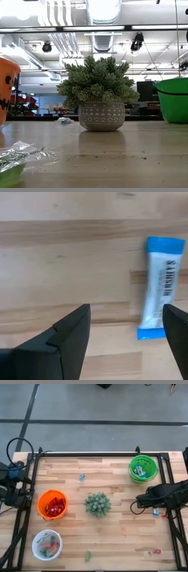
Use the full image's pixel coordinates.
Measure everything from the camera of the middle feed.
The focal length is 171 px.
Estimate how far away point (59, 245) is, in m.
0.140
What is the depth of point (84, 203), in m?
0.132
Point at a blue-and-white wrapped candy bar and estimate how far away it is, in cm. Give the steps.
Location: (161, 288)
Edge pixels: (156, 338), (166, 237)
Size in the image = √((166 - 156)² + (338 - 237)²) = 101 px
Actual size ≈ 9.2 cm
Distance from the camera = focal length · actual size / size in the image = 171 · 9.2 / 101 = 15.6 cm
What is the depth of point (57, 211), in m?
0.132
